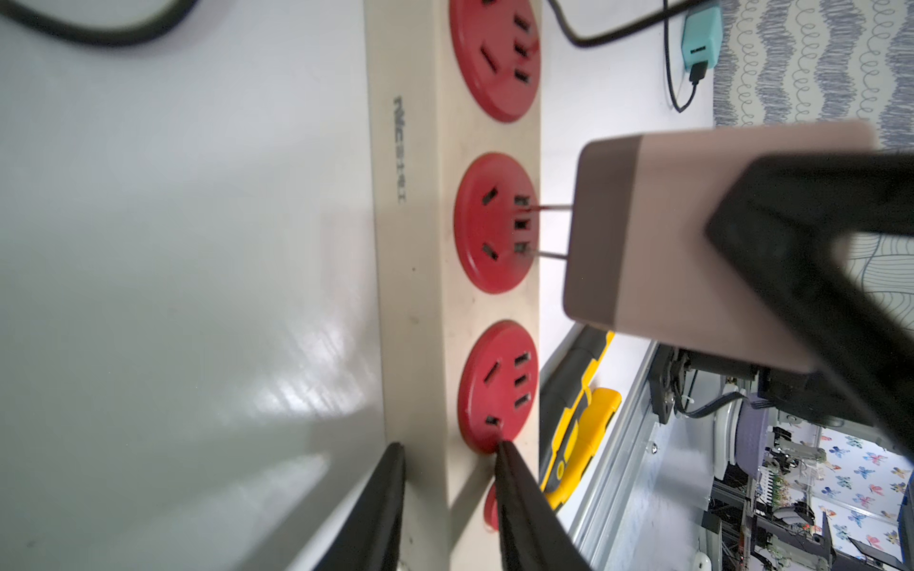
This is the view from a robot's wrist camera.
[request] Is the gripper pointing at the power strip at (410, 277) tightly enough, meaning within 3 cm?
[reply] no
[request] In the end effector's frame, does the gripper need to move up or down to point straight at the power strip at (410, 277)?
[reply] up
